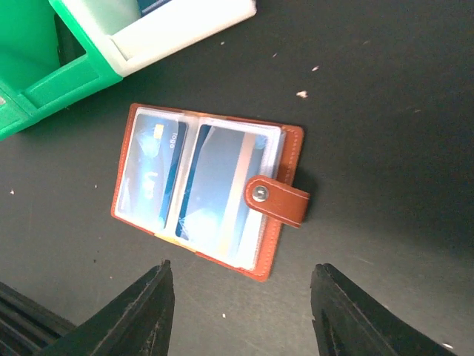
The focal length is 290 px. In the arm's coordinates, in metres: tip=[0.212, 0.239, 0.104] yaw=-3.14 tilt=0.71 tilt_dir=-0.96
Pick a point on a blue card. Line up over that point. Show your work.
Blue card: at (157, 140)
Where the gripper would land: (310, 247)
Offset right in the picture ≈ -0.115 m
Offset up in the picture ≈ 0.078 m
Picture right, in the arm's axes = (cos(yaw), sin(yaw)) = (cos(-3.14), sin(-3.14)) = (-1.000, -0.002)
Picture up, in the arm's axes = (-sin(yaw), cos(yaw)) = (0.002, -1.000)
Move = offset right × picture right + offset up × picture up = -0.115 × (-1.000, -0.002) + 0.078 × (0.002, -1.000) = (0.115, -0.078) m
Goal = tip + move = (0.212, 0.239) + (0.115, -0.078) = (0.327, 0.161) m
Distance to move = √(0.115² + (-0.078)²) = 0.139 m
Lined up before moving (within 0.02 m)? 0.139 ≥ 0.02, so no
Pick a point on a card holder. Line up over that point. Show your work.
Card holder: at (282, 196)
Where the gripper would land: (310, 247)
Offset right in the picture ≈ -0.012 m
Offset up in the picture ≈ 0.031 m
Picture right, in the arm's axes = (cos(yaw), sin(yaw)) = (cos(-3.14), sin(-3.14)) = (-1.000, -0.002)
Picture up, in the arm's axes = (-sin(yaw), cos(yaw)) = (0.002, -1.000)
Move = offset right × picture right + offset up × picture up = -0.012 × (-1.000, -0.002) + 0.031 × (0.002, -1.000) = (0.012, -0.031) m
Goal = tip + move = (0.212, 0.239) + (0.012, -0.031) = (0.224, 0.208) m
Distance to move = √(0.012² + (-0.031)²) = 0.033 m
Lined up before moving (within 0.02 m)? 0.033 ≥ 0.02, so no
